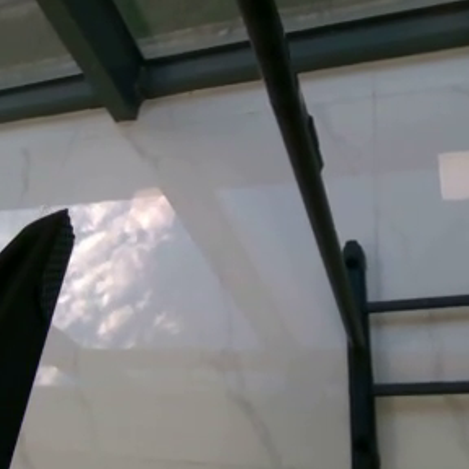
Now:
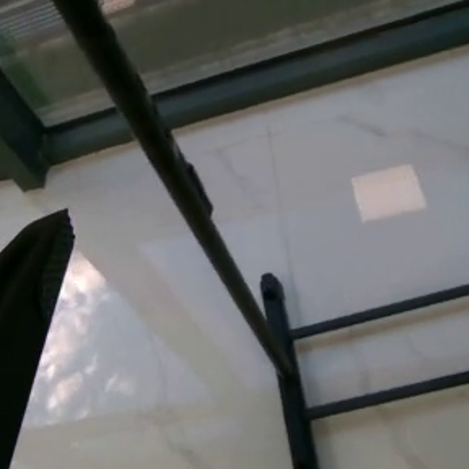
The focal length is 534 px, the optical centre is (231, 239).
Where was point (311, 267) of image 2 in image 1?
[399, 242]
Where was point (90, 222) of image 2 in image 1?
[173, 161]
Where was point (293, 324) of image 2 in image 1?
[371, 297]
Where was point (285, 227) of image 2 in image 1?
[377, 195]
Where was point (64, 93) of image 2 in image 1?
[163, 27]
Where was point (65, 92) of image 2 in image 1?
[165, 26]
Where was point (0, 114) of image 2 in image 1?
[104, 41]
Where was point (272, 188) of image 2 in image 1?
[369, 152]
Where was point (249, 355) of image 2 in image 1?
[321, 320]
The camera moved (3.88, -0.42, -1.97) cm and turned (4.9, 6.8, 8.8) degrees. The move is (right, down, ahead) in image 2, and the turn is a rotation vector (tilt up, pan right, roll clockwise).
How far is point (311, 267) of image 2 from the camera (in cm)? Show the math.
Match in image 1: (399, 242)
Lens distortion: small
With the camera's turn undone = (399, 242) rotated by (-4.9, -6.8, -8.8) degrees = (334, 267)
Shift in x = 334 − 311 = 23 px
Pixels from centre = 334 − 231 = 103 px
Depth = (focal length × move right − pixels from centre × move ahead) / shift = (534 × 3.88 − 103 × (-1.97)) / 23 = (2071.92 − (-202.91)) / 23 = 2274.83 / 23 = 98.9 cm
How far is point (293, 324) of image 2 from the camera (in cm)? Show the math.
Match in image 1: (371, 297)
Lens distortion: small
With the camera's turn undone = (371, 297) rotated by (-4.9, -6.8, -8.8) degrees = (317, 324)
Shift in x = 317 − 293 = 24 px
Pixels from centre = 317 − 231 = 86 px
Depth = (focal length × move right − pixels from centre × move ahead) / shift = (534 × 3.88 − 86 × (-1.97)) / 24 = (2071.92 − (-169.42)) / 24 = 2241.34 / 24 = 93.4 cm
